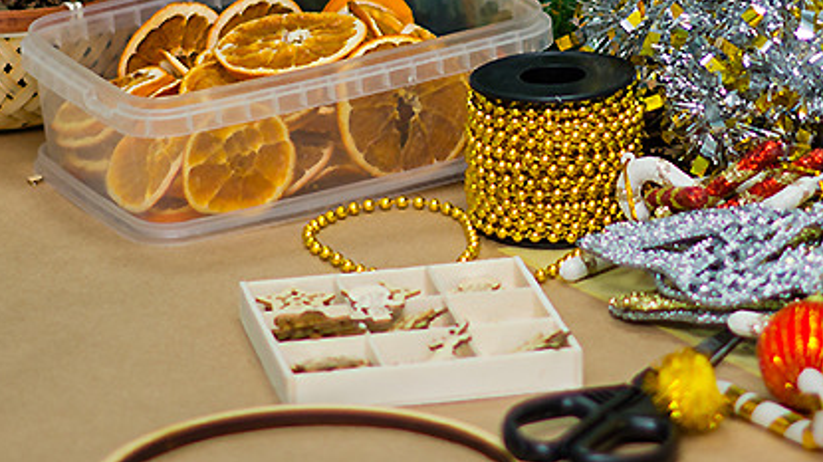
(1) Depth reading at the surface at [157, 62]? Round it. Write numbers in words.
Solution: one hundred sixty-five centimetres
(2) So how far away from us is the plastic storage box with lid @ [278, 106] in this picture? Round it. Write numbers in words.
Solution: one hundred fifty-seven centimetres
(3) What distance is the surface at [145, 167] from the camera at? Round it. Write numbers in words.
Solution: one hundred fifty-seven centimetres
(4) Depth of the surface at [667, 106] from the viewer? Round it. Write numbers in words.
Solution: one hundred fifty-nine centimetres
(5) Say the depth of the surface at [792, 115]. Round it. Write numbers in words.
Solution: one hundred fifty-eight centimetres
